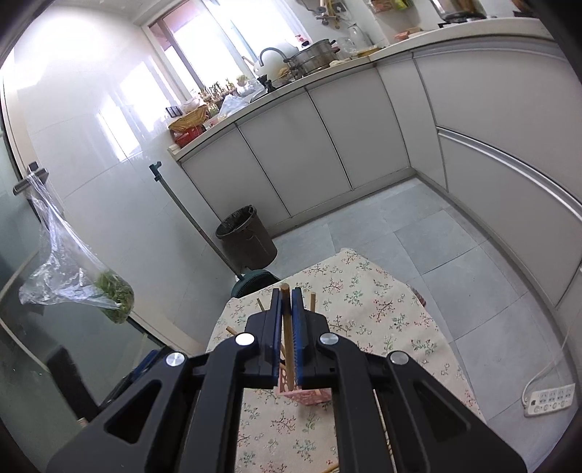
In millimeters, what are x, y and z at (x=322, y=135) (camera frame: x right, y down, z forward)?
(183, -554, 1077)

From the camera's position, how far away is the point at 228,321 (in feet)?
2.144

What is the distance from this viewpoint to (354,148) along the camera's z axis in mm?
1115

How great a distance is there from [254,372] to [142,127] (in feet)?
4.289

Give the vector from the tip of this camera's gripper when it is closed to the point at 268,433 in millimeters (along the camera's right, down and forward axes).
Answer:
(-38, 357, 202)

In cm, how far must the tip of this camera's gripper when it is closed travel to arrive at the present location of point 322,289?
46.1

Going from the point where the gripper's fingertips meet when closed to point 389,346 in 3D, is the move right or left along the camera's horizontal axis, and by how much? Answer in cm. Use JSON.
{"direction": "right", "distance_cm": 20.0}

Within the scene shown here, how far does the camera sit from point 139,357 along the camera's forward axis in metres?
0.432

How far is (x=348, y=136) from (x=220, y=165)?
0.715 m

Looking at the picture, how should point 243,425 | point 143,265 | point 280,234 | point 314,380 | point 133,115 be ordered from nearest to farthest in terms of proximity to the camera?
point 314,380, point 243,425, point 143,265, point 133,115, point 280,234

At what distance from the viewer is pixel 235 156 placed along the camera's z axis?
1137 mm

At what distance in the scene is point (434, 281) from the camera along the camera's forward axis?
0.682 meters

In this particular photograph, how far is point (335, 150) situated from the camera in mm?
1126

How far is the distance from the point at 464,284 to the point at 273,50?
64.17 inches

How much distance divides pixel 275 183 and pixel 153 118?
2.824 feet

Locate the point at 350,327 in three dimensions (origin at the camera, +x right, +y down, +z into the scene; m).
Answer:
(0.138, 0.190, 0.453)

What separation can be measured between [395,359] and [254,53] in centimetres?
197.3

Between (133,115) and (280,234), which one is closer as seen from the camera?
(133,115)

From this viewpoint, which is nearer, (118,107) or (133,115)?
(118,107)

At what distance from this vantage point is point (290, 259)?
121.7 centimetres

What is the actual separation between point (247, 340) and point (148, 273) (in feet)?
2.627

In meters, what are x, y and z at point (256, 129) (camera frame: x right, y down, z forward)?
(-0.160, -0.575, 1.054)

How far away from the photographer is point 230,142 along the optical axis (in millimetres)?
1088

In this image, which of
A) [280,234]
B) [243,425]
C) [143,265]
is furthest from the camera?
[280,234]

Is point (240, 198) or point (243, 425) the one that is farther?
point (240, 198)

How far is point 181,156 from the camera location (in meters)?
1.103

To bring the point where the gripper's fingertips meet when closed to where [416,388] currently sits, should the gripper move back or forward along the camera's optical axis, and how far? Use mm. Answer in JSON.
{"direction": "back", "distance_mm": 78}
